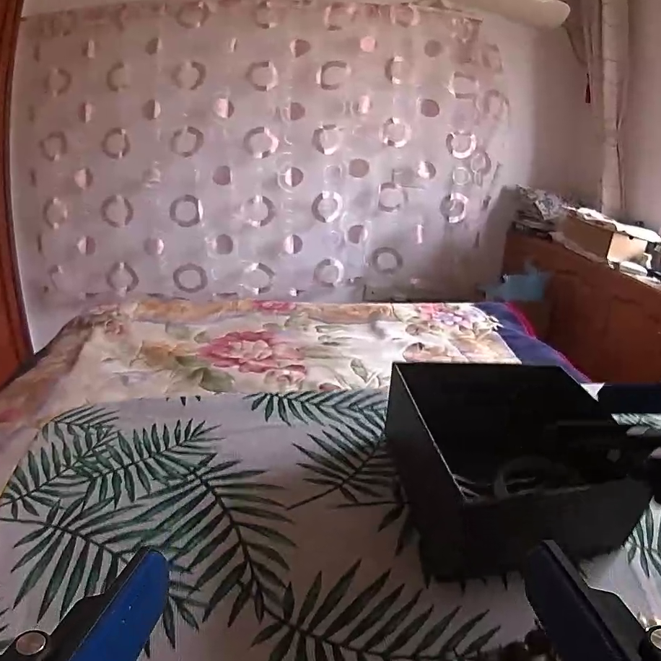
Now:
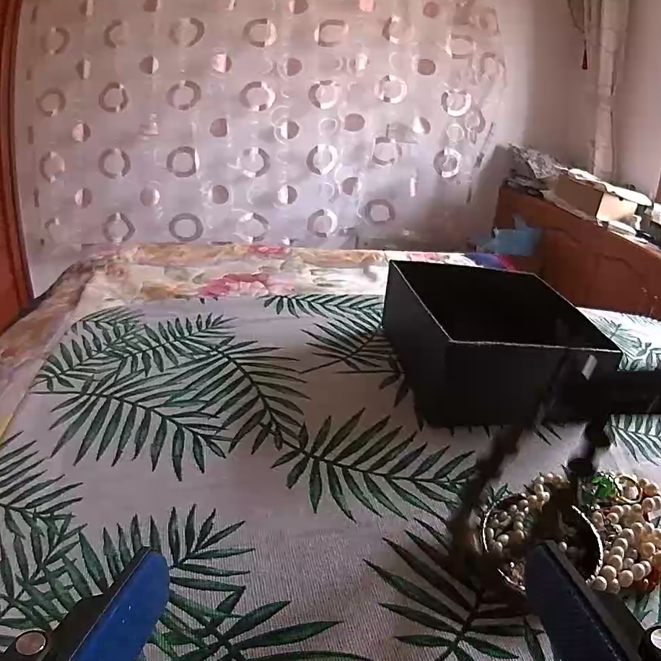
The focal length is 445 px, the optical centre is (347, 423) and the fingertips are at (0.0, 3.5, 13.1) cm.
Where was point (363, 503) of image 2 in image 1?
out of view
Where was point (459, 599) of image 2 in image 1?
out of view
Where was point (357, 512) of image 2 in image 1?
out of view
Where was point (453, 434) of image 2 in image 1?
[464, 590]
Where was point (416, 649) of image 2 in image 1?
out of view
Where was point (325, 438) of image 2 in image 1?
[313, 604]
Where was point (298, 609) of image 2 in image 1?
out of view
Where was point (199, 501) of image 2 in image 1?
out of view
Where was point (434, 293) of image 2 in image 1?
[439, 409]
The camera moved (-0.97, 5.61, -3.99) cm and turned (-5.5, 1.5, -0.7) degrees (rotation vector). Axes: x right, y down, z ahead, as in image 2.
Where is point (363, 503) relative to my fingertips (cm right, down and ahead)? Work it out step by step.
Same point in image 1: out of view, so can't triangulate
Estimated depth ≈ 20.6 cm
Right of the camera = (x - centre x) * depth / focal length = (363 - 347) * 20.6 / 445 = 0.7 cm
Down from the camera = (y - centre y) * depth / focal length = (503 - 423) * 20.6 / 445 = 3.7 cm
From the fingertips = (right, down, depth) - fingertips = (0.7, 3.7, 20.6) - (0.0, 3.5, 13.1) = (0.7, 0.2, 7.5) cm
If I closed now, would that point be between the fingertips? no
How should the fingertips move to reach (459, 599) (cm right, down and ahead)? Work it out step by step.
Same point in image 1: out of view, so can't triangulate
Estimated depth ≈ 16.8 cm
Right of the camera ≈ 4.6 cm
Down from the camera ≈ 7.2 cm
From the fingertips = (right, down, depth) - fingertips = (4.6, 7.2, 16.8) - (0.0, 3.5, 13.1) = (4.6, 3.7, 3.7) cm
If I closed now, would that point be between the fingertips? no
